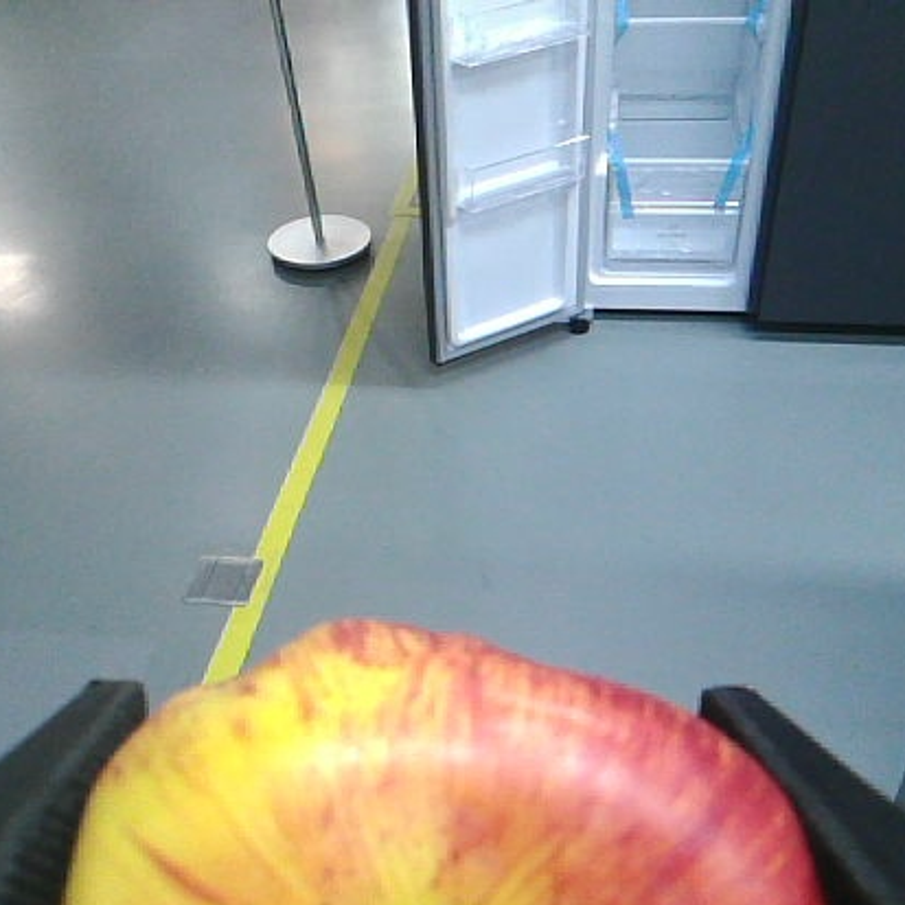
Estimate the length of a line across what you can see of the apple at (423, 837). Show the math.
True size ≈ 5.8 cm
Edges: (79, 837), (803, 837)
Size in pixels = 803 − 79 = 724 px
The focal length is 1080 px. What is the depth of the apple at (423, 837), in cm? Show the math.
Distance from the camera = focal length × true size / size in pixels = 1080 × 5.8 / 724 = 8.7 cm
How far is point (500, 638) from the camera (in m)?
1.72
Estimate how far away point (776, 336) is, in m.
2.37
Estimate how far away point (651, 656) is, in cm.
167.5
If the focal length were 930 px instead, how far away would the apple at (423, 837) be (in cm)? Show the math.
Distance from the camera = focal length × true size / size in pixels = 930 × 5.8 / 724 = 7.5 cm
